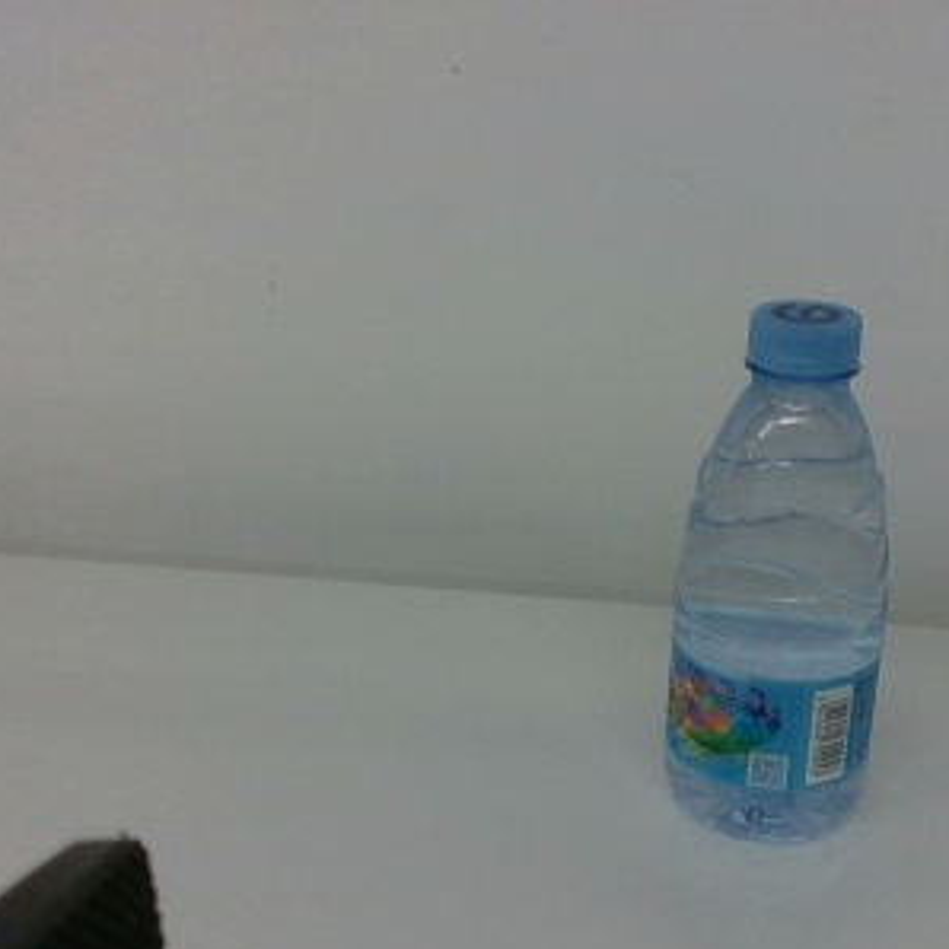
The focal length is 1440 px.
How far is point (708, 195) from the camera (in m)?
0.606
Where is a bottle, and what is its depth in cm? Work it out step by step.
Position in the image: (778, 609)
Edge pixels: (764, 839), (803, 299)
Apparent size = √((803 - 764)² + (839 - 299)²) = 541 px
Real size ≈ 17.3 cm
Depth = focal length · real size / apparent size = 1440 · 17.3 / 541 = 46.0 cm
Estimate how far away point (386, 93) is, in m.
0.600
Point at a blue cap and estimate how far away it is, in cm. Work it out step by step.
Position in the image: (800, 332)
Edge pixels: (749, 340), (858, 340)
Apparent size = 858 - 749 = 109 px
Real size ≈ 3.2 cm
Depth = focal length · real size / apparent size = 1440 · 3.2 / 109 = 42.3 cm
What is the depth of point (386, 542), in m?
0.691
